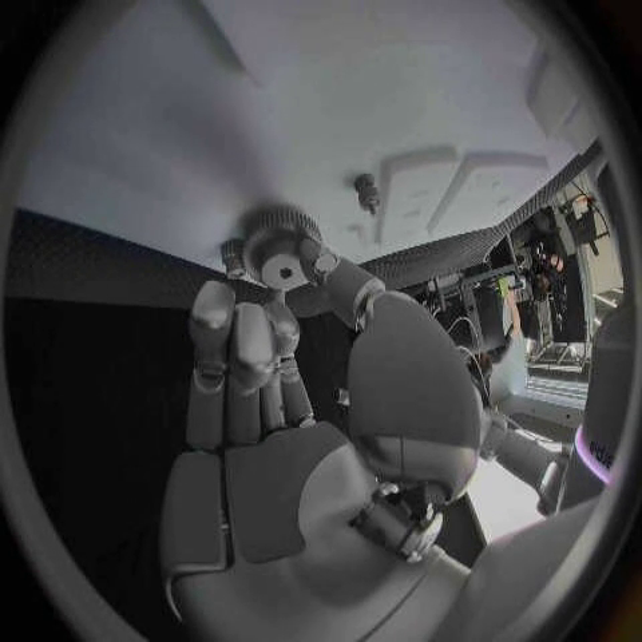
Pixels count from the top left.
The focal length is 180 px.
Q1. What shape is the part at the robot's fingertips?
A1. Round, with a toothed rim

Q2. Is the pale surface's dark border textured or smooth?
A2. Textured

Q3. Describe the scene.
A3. A grey robotic hand reaches up to a pale surface, its fingertips at a round toothed part. Small metallic parts sit nearby on the surface. Equipment and cables are visible in the background on the right.

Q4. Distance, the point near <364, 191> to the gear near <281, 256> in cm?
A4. 6.3

